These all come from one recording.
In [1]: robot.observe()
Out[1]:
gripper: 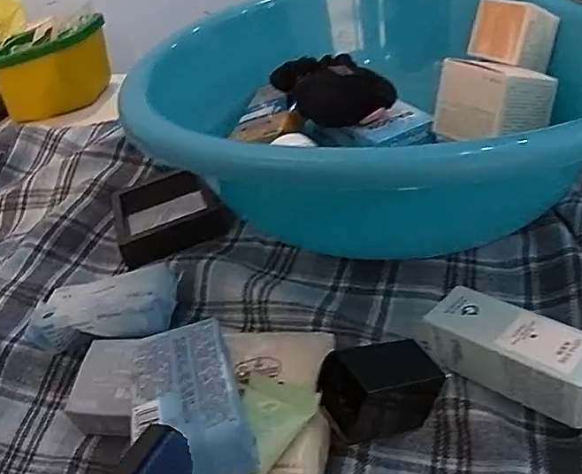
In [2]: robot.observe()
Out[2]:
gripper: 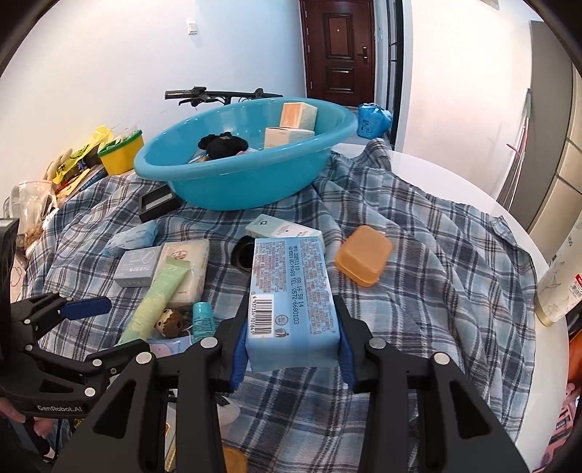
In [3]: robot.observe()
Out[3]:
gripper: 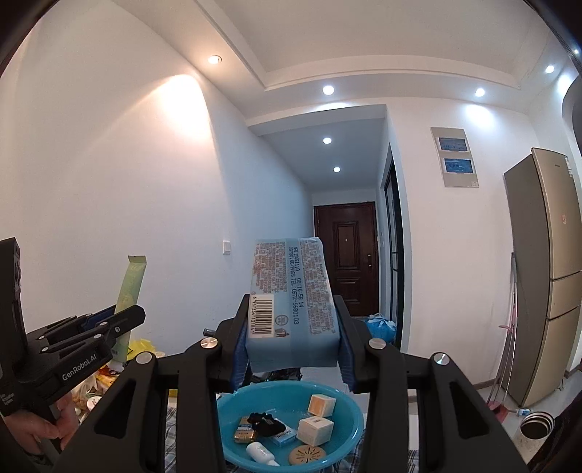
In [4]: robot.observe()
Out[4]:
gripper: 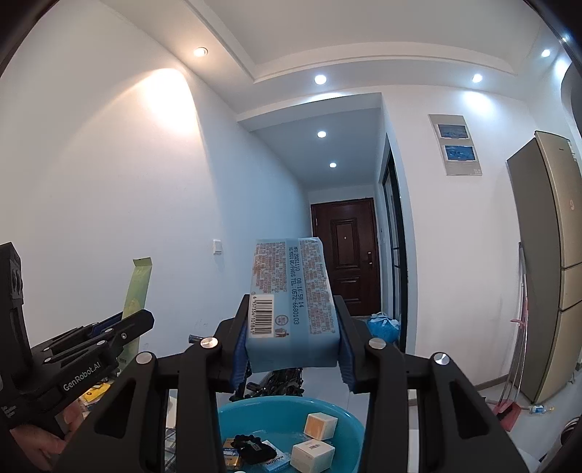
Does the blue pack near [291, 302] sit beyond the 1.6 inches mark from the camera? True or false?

True

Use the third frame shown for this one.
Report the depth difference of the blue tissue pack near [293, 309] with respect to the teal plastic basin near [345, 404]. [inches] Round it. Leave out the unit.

-13

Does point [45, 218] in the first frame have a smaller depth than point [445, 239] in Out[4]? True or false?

True

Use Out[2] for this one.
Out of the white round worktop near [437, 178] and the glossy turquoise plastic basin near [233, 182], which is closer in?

glossy turquoise plastic basin

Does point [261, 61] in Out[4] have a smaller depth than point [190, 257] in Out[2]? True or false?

False

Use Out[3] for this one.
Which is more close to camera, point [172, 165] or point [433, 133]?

point [172, 165]

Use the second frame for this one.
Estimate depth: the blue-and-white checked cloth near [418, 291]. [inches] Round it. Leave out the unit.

7

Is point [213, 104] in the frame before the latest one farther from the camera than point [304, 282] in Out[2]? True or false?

True

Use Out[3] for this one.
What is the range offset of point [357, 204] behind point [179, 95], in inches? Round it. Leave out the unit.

121

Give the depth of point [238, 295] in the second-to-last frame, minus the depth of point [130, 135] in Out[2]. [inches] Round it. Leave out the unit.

46

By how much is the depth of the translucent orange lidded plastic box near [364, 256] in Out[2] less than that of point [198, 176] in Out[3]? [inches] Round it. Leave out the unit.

42

